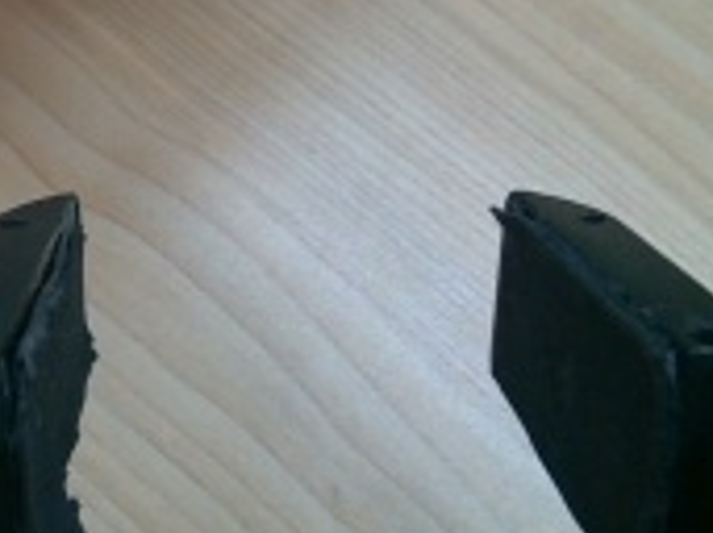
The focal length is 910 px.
The distance from the camera to pixel x=527, y=476 comes out to 203 millimeters.
From pixel x=289, y=52 to pixel x=581, y=18 it is 80 millimeters.
Straight-line distance, pixel x=302, y=435 to pixel x=177, y=77: 94 millimeters.
Pixel x=439, y=6 has a depth from the camera of 245 millimeters.
Measured point to point, pixel x=439, y=6 and pixel x=419, y=6 are 6 millimeters apart.
The depth of pixel x=581, y=18 is 251 millimeters.
The camera sees pixel x=302, y=435 at a depth of 198 millimeters.
Pixel x=419, y=6 lies at roughly 244 millimeters from the camera.
